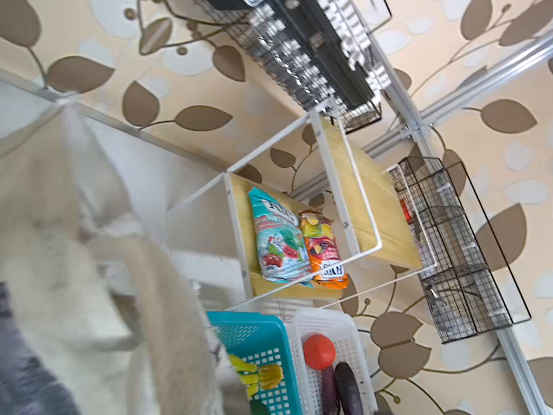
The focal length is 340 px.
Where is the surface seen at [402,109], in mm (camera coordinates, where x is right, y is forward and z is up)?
(292, 783, 207)

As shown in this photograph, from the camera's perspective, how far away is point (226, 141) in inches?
31.19

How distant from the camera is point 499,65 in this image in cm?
77.7

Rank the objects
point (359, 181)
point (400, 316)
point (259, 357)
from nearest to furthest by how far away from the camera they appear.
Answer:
point (359, 181) → point (259, 357) → point (400, 316)

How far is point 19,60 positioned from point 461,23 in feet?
2.472

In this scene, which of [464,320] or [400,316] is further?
[400,316]

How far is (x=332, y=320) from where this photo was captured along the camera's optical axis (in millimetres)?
763

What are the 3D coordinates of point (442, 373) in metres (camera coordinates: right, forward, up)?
(0.384, 0.734, -0.357)

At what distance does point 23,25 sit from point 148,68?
16.5cm

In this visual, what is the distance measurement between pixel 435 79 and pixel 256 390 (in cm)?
71.8

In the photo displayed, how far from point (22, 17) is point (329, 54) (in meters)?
0.414

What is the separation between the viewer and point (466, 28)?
2.203 feet

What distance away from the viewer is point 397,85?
0.708 meters

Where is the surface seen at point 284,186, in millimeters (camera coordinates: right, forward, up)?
(25, 1034, 55)

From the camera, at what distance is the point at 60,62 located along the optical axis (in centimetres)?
54.5

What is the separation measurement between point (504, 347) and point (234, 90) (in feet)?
2.384

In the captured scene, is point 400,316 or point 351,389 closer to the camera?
point 351,389

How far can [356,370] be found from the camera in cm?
76.1

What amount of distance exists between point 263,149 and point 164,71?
23.3 centimetres

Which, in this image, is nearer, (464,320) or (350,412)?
(464,320)

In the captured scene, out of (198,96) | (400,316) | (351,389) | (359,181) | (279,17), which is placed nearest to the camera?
(279,17)

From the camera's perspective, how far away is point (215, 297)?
2.096 feet

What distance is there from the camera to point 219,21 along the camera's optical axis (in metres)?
0.367
